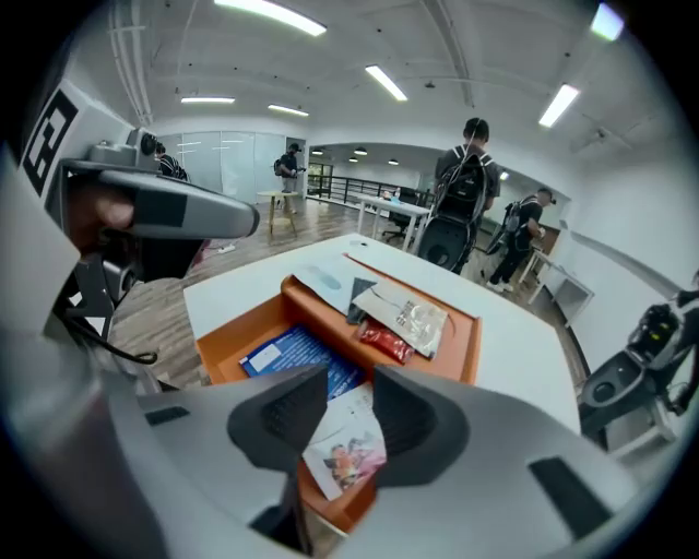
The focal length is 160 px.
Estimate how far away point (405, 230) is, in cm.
303.5
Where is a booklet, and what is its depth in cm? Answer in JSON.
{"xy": [295, 348], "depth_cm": 19.1}
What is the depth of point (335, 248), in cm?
50.7
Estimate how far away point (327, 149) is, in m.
4.743
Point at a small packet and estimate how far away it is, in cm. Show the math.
Position in the image: (372, 332)
Opposite edges: (360, 326), (411, 355)
Apparent size = sqrt((411 - 360)^2 + (355 - 326)^2) = 59 px
Real size: about 5.8 cm
Distance from the camera = focal length * real size / apparent size = 160 * 5.8 / 59 = 15.7 cm
